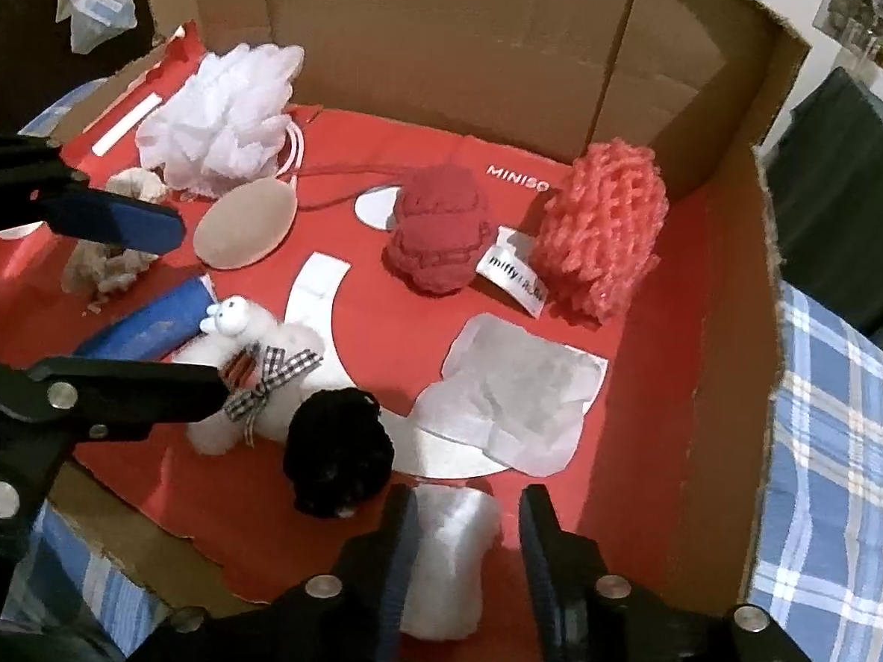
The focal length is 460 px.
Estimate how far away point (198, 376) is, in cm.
10.2
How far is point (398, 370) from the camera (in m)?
0.176
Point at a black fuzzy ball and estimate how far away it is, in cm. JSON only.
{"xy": [338, 451], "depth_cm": 12.8}
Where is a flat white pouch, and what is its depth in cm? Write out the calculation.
Location: (513, 395)
Opposite edges: (442, 369), (583, 426)
Size in pixels = √((583 − 442)² + (426 − 369)²) = 152 px
Actual size ≈ 5.6 cm
Distance from the camera = focal length × actual size ÷ size in pixels = 460 × 5.6 ÷ 152 = 16.9 cm
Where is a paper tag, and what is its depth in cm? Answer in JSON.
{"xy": [513, 272], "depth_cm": 18.4}
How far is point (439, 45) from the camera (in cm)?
20.1
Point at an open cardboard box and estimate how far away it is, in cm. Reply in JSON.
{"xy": [454, 18], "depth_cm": 18.3}
